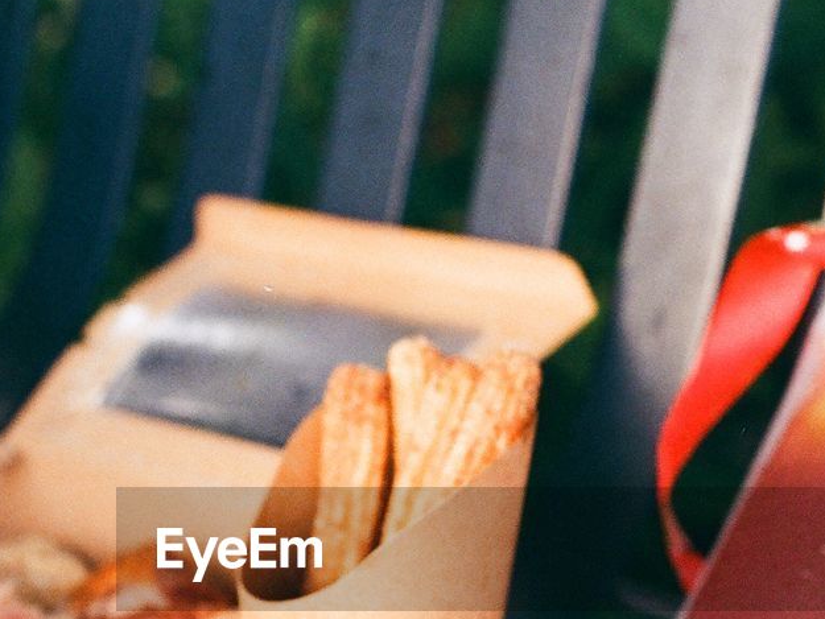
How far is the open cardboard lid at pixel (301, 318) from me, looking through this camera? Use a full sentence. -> The estimated depth of the open cardboard lid at pixel (301, 318) from the camera is 79.4 cm.
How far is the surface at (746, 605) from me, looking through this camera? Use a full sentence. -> The estimated depth of the surface at (746, 605) from the camera is 68.0 cm.
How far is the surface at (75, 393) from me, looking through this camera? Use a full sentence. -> The estimated depth of the surface at (75, 393) from the camera is 80.3 cm.
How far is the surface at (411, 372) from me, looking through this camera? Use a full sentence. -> The estimated depth of the surface at (411, 372) from the camera is 65.0 cm.
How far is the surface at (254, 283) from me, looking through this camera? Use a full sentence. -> The estimated depth of the surface at (254, 283) from the camera is 81.4 cm.
